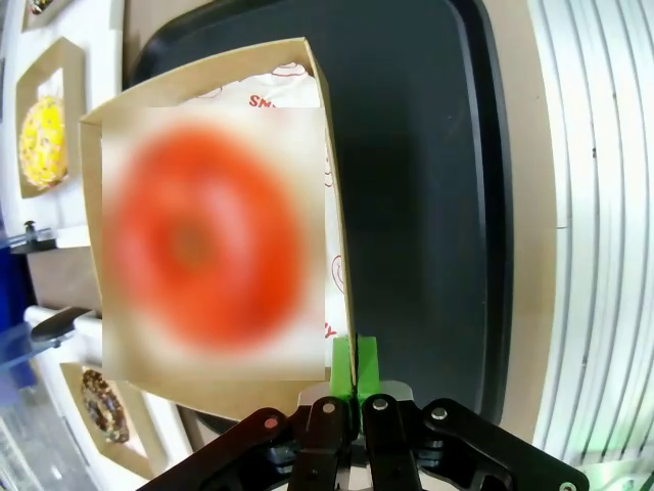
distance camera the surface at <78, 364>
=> ~348 mm
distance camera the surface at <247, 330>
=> ~139 mm
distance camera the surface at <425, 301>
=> ~218 mm
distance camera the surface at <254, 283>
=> ~135 mm
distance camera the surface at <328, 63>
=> ~208 mm
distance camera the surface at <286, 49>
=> ~118 mm
